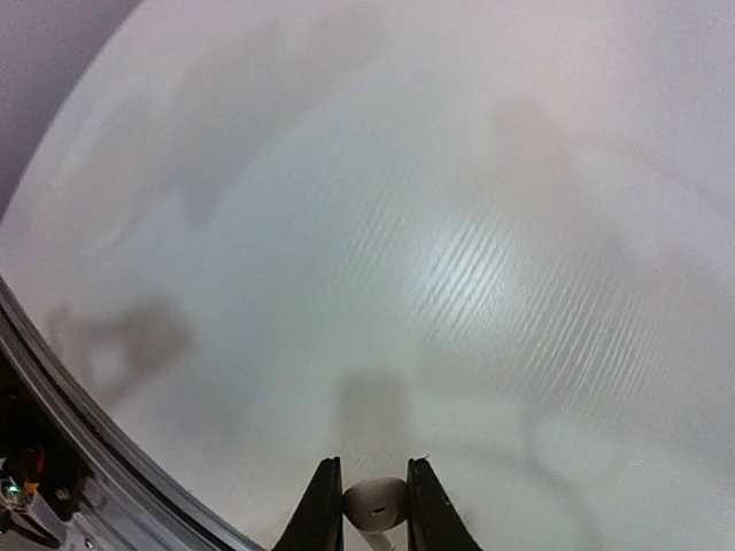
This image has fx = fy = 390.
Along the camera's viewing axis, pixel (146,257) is 0.251 metres out.
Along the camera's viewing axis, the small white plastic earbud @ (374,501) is 0.082 metres out.
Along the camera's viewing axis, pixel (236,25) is 0.284 metres out.
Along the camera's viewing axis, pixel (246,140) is 0.256 metres out.
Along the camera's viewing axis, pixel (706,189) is 0.203 metres out.
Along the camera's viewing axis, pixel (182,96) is 0.275 metres out.
